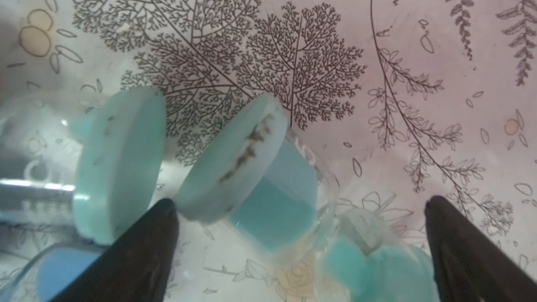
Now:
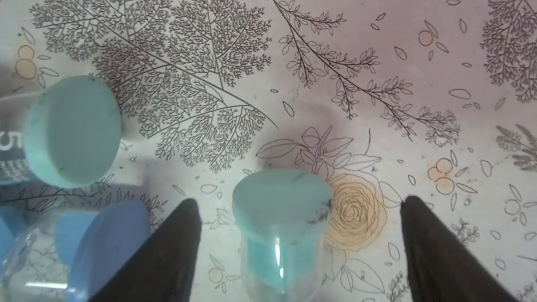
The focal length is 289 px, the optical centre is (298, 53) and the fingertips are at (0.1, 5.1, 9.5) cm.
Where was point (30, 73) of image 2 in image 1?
[41, 49]
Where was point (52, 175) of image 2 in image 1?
[102, 233]
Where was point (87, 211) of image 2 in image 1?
[82, 251]
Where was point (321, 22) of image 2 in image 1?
[418, 84]
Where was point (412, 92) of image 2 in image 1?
[483, 177]
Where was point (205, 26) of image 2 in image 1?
[290, 52]
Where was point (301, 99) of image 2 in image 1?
[373, 160]
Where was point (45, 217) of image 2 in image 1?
[31, 263]
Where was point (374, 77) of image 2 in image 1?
[452, 154]
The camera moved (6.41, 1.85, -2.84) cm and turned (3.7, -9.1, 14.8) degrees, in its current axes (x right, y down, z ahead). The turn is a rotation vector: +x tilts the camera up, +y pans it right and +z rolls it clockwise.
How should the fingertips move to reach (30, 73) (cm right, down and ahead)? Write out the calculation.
In image 1: (41, 49)
Lens distortion: small
Corrected for the turn = (41, 49) rotated by (-3.7, 9.1, -14.8) degrees = (120, 120)
Shift in x = 120 - 30 = 90 px
Pixels from centre = 120 - 298 = -178 px
Depth = (focal length * move right - pixels from centre * move ahead) / shift = (289 * 6.41 - (-178) * (-2.84)) / 90 = (1852.49 - 505.52) / 90 = 1346.97 / 90 = 15.0 cm
Right of the camera = (x - centre x) * depth / focal length = (30 - 298) * 15.0 / 289 = -13.9 cm
Down from the camera = (y - centre y) * depth / focal length = (73 - 53) * 15.0 / 289 = 1.0 cm
Offset = (right, down, depth) - fingertips = (-13.9, 1.0, 15.0) - (0.1, 5.1, 9.5) = (-14.0, -4.1, 5.5) cm
Between the fingers? no
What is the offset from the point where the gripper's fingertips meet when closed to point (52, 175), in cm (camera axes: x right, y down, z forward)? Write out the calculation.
In image 1: (102, 233)
Lens distortion: small
Corrected for the turn = (102, 233) rotated by (-3.7, 9.1, -14.8) degrees = (206, 282)
Shift in x = 206 - 52 = 154 px
Pixels from centre = 206 - 298 = -92 px
Depth = (focal length * move right - pixels from centre * move ahead) / shift = (289 * 6.41 - (-92) * (-2.84)) / 154 = (1852.49 - 261.28) / 154 = 1591.21 / 154 = 10.3 cm
Right of the camera ~ -8.8 cm
Down from the camera ~ 4.1 cm
Offset = (right, down, depth) - fingertips = (-8.8, 4.1, 10.3) - (0.1, 5.1, 9.5) = (-8.9, -1.0, 0.8) cm
Between the fingers? no
